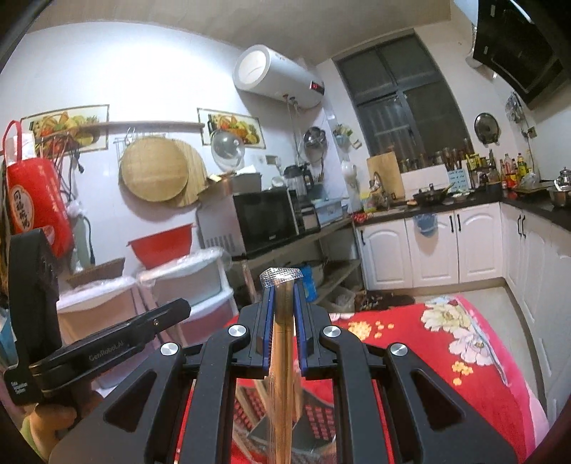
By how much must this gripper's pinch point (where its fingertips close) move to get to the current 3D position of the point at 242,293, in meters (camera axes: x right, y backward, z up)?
(-0.201, -0.904, -0.250)

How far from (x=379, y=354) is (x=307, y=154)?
84.61 inches

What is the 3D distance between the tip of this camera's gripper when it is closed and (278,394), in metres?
0.06

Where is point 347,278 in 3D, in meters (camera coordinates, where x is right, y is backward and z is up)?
(0.530, -1.742, -0.363)

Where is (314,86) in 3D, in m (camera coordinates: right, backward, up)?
(0.281, -1.658, 1.348)

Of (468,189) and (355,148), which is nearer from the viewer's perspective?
(468,189)

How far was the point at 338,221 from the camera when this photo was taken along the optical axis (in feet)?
5.28

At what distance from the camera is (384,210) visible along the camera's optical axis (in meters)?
1.80

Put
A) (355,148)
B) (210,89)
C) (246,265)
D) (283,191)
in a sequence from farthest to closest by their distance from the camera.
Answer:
1. (355,148)
2. (210,89)
3. (283,191)
4. (246,265)

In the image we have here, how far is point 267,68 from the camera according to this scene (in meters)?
1.23

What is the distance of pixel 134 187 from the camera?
838 mm

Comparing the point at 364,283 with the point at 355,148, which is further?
the point at 355,148

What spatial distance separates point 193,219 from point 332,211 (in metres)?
0.99

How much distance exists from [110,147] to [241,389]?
3.750ft

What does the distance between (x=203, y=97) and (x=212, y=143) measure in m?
0.38

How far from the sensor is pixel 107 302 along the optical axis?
0.49 m

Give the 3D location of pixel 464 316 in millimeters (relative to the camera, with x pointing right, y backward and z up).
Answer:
(468, -393, -210)

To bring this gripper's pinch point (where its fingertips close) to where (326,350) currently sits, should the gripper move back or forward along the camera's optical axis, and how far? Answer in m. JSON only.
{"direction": "back", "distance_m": 0.056}

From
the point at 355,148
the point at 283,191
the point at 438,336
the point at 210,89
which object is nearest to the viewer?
the point at 438,336

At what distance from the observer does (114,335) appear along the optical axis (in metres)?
0.09

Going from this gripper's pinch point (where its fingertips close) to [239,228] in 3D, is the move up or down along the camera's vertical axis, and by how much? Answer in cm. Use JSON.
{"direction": "up", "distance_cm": 6.4}

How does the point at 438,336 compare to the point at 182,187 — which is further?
the point at 182,187

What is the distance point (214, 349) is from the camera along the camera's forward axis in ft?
0.22

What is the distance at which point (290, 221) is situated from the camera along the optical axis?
117.0 cm

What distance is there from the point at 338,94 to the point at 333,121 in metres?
0.40

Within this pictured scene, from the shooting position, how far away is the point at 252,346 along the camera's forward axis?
7.4 cm

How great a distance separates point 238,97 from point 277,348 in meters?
1.83
